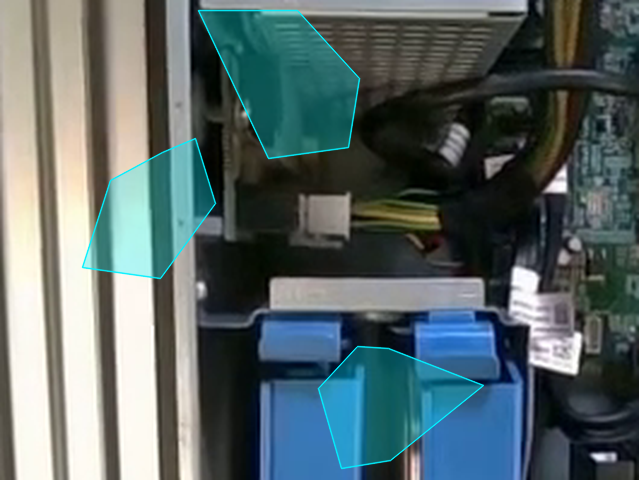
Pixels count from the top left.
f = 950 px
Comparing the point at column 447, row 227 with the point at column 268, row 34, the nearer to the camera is the point at column 268, row 34.
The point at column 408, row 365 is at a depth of 0.21 metres.
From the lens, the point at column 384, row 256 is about 0.28 metres away.
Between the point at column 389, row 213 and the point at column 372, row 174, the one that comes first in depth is the point at column 389, row 213.
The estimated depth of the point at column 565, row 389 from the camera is 0.33 metres.
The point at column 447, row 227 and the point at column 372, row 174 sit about 0.07 metres from each other.
